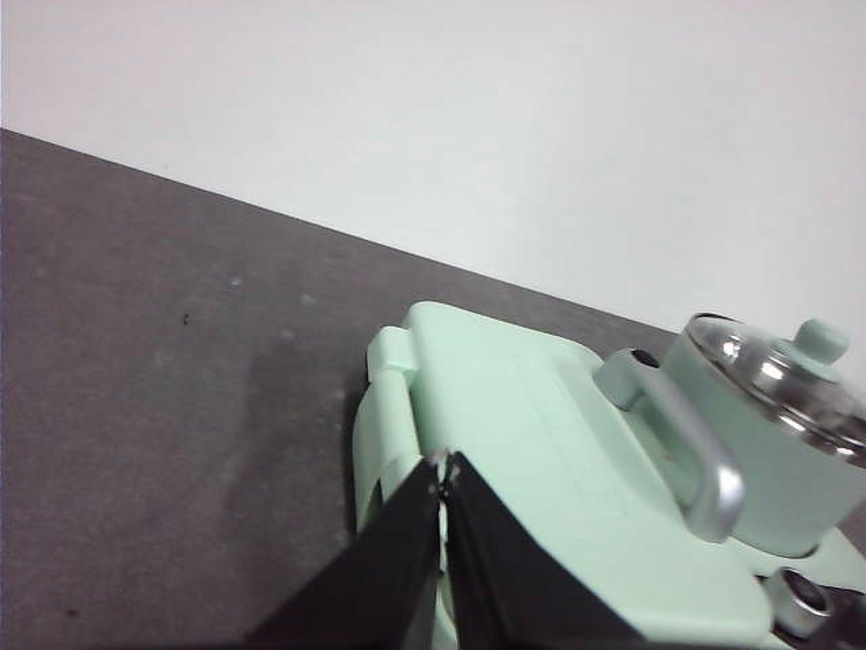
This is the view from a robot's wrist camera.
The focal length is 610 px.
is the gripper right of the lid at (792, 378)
no

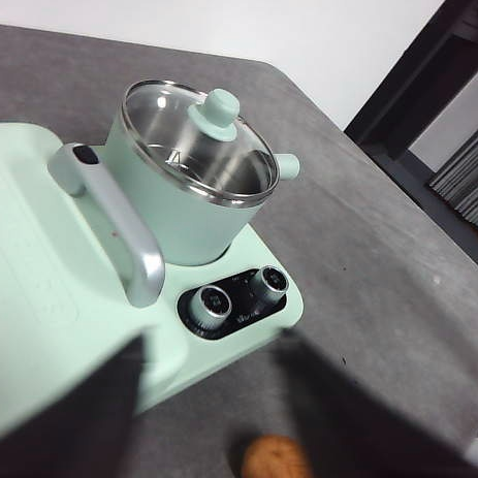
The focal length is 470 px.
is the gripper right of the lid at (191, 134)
yes

